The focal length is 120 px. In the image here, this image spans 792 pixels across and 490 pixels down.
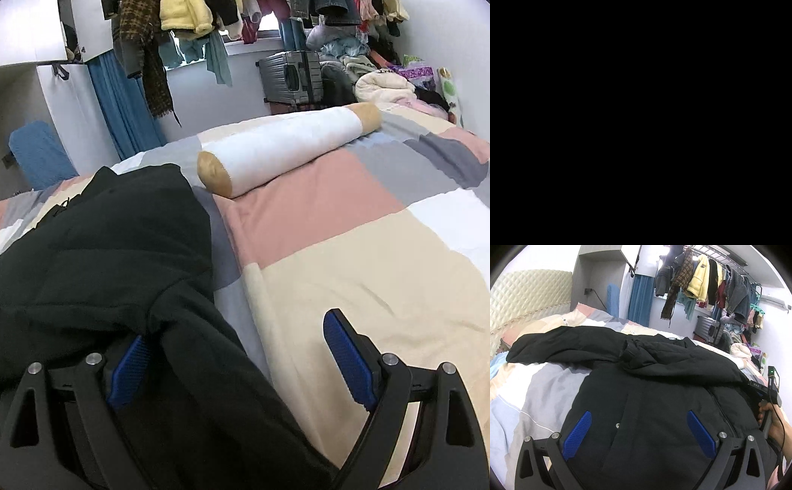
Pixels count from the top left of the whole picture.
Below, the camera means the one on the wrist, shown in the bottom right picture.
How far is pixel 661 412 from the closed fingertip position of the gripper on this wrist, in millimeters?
67

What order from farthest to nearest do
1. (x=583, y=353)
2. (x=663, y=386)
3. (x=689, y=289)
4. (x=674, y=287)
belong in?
(x=674, y=287)
(x=689, y=289)
(x=583, y=353)
(x=663, y=386)

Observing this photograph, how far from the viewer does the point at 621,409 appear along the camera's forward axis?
18.4cm

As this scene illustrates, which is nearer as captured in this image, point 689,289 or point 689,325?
point 689,289

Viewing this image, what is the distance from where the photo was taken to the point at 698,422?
0.084 m

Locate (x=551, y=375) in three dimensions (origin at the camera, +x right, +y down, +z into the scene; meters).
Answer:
(-0.213, -0.002, 0.223)

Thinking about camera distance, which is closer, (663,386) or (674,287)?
(663,386)

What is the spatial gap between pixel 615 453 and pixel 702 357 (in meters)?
0.297

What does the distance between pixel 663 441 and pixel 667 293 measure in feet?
5.576

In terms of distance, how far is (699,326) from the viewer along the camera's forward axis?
1.890m

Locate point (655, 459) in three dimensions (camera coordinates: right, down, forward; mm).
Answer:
(19, 100, 112)

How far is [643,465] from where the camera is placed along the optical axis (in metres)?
0.105

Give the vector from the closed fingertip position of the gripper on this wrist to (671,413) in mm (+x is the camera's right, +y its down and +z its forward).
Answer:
(52, 27, 49)

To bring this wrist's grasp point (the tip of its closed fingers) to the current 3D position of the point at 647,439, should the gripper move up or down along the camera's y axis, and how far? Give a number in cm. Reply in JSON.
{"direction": "down", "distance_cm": 5.0}

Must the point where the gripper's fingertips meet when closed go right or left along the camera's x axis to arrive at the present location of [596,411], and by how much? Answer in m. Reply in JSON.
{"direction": "left", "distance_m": 0.066}

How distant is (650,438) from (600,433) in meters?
0.069

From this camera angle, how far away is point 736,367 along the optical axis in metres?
0.283

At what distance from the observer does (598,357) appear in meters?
0.301

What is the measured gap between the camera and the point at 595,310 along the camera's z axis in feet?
2.531

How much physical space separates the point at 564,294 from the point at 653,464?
1.213 metres

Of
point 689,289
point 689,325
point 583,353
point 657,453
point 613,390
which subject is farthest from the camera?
point 689,325

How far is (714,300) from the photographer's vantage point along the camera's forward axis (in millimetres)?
861

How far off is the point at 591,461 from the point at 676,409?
154 millimetres

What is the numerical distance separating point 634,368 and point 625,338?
0.188m

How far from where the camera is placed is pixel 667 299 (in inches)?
45.49

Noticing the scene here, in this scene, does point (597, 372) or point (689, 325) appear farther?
point (689, 325)

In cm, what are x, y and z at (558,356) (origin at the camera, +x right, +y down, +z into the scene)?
(-23.4, -5.8, 27.3)
